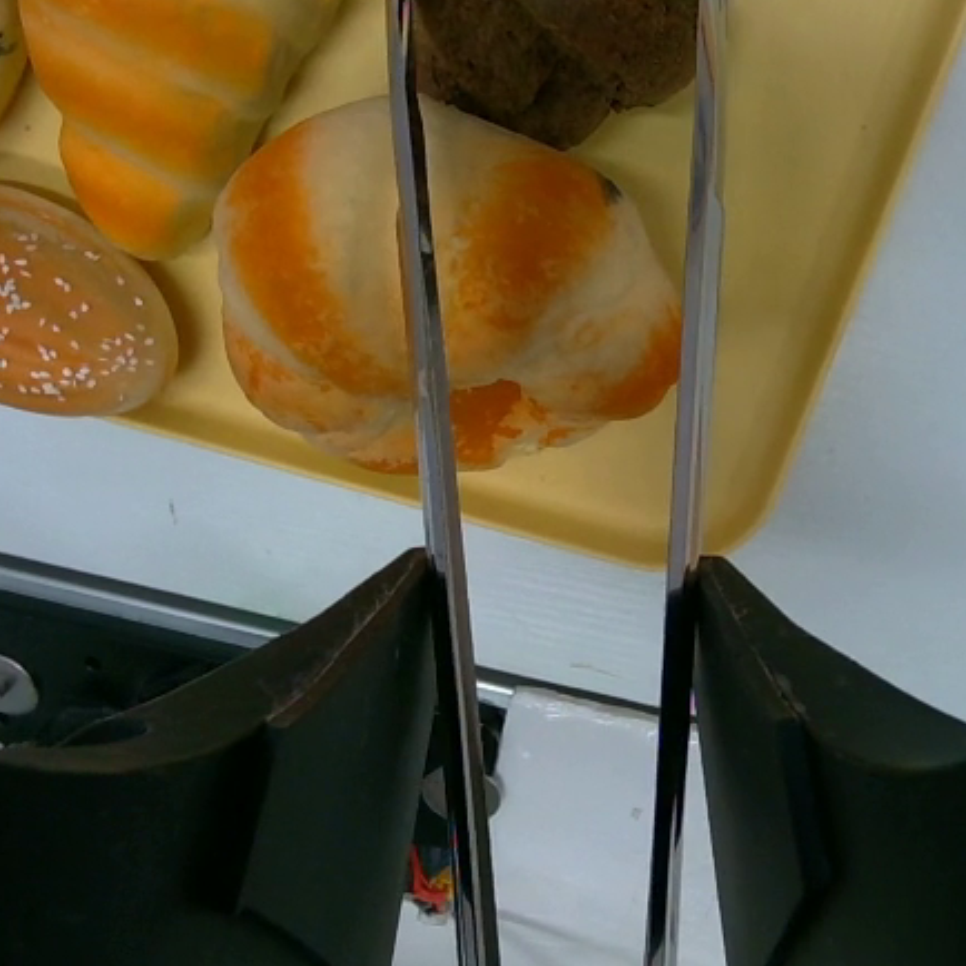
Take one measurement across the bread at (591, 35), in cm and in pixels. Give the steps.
True size ≈ 5.5 cm
Edges: (417, 35), (693, 35)
Size in the image = 693 − 417 = 276 px
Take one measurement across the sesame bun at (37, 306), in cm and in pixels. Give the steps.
True size ≈ 5.7 cm
Edges: (37, 194), (37, 410)
Size in the image = 410 − 194 = 216 px
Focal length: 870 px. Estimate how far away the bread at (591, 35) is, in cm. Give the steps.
Depth = focal length × true size ÷ size in the image = 870 × 5.5 ÷ 276 = 17.3 cm
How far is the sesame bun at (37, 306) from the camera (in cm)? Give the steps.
Depth = focal length × true size ÷ size in the image = 870 × 5.7 ÷ 216 = 23.0 cm
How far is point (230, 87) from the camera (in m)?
0.192
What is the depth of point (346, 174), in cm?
16.6
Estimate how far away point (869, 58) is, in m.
0.202
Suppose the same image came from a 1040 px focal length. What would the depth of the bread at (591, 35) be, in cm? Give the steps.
Depth = focal length × true size ÷ size in the image = 1040 × 5.5 ÷ 276 = 20.7 cm
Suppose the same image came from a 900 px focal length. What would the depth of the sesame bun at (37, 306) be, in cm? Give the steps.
Depth = focal length × true size ÷ size in the image = 900 × 5.7 ÷ 216 = 23.8 cm
